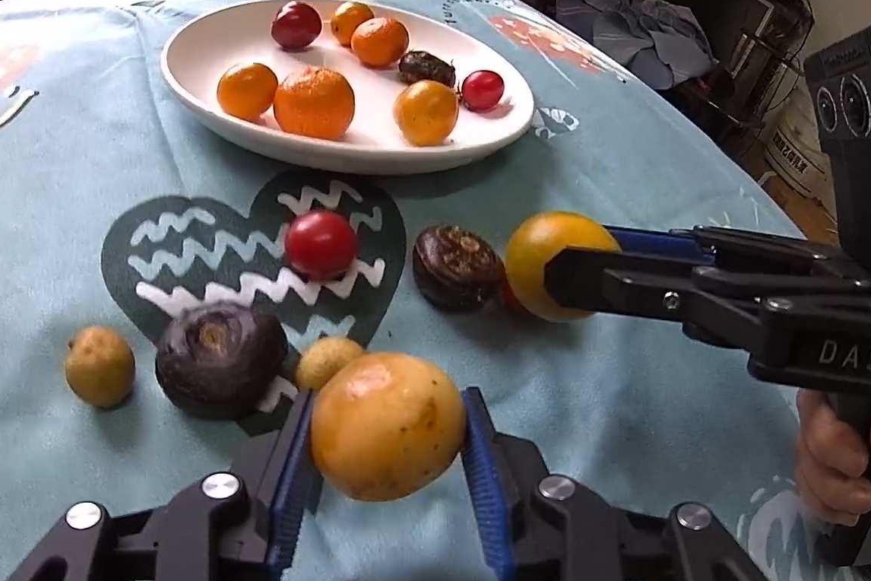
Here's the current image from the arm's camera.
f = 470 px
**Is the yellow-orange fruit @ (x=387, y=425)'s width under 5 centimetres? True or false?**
true

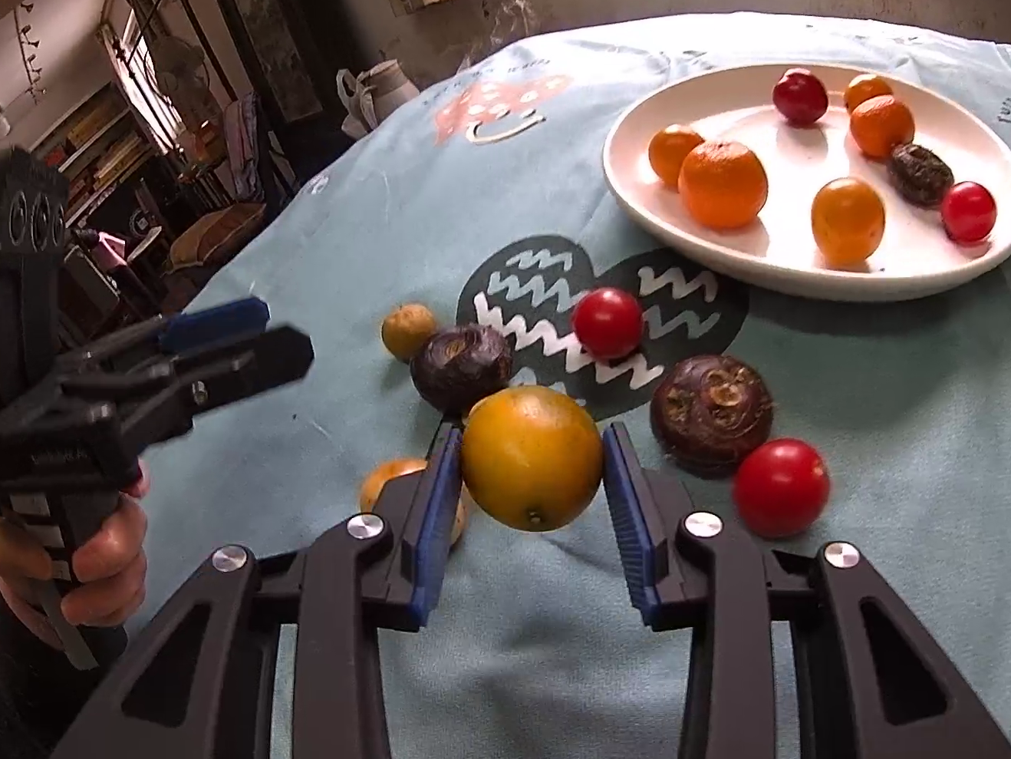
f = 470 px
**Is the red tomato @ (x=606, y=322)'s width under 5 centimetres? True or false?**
true

